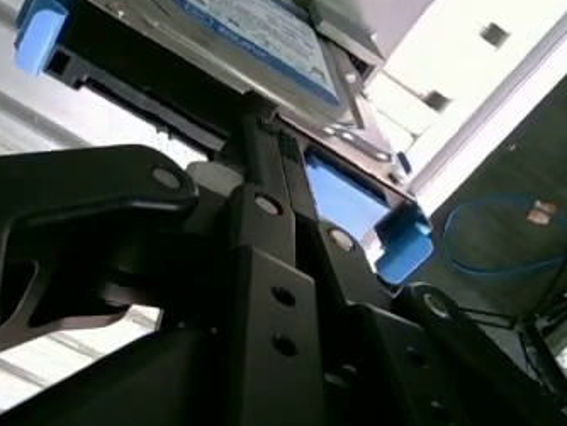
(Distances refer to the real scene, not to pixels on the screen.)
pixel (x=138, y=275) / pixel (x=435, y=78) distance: 25.4 cm
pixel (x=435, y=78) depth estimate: 33.1 cm
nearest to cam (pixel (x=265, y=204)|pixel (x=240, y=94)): pixel (x=265, y=204)
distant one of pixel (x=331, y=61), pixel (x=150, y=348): pixel (x=331, y=61)
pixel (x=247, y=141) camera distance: 14.9 cm
